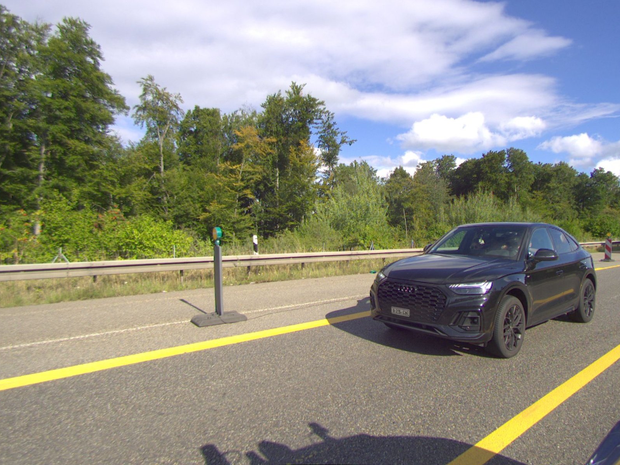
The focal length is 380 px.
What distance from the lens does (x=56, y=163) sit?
1643 inches

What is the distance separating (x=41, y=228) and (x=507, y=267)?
1816 cm

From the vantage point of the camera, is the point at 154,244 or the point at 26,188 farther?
the point at 26,188

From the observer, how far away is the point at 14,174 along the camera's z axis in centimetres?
4390

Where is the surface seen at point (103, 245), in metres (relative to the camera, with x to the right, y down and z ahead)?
(-8.88, 0.52, 16.95)

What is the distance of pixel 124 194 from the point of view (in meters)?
34.3

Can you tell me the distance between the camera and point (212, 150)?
67.1m

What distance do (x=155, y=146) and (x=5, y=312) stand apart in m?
48.9

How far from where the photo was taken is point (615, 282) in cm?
1083

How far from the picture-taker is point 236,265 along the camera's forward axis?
1097 centimetres

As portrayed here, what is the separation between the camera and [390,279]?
5176mm

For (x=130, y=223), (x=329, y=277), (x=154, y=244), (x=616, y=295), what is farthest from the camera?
(x=130, y=223)

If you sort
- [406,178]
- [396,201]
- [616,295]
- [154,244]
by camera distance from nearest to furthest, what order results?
[616,295]
[154,244]
[396,201]
[406,178]

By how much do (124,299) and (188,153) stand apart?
66.6 meters

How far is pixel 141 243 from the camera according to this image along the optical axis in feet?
58.9

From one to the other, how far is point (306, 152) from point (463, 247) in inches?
1810

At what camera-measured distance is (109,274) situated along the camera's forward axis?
373 inches

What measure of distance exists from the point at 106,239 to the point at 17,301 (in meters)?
9.78

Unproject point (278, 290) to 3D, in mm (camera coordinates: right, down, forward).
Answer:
(-725, 1329, 9176)

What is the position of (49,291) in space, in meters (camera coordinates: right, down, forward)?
(-5.51, 1.20, 8.39)

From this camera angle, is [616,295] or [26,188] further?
[26,188]

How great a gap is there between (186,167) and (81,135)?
2821 centimetres

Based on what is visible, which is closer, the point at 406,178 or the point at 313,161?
the point at 313,161
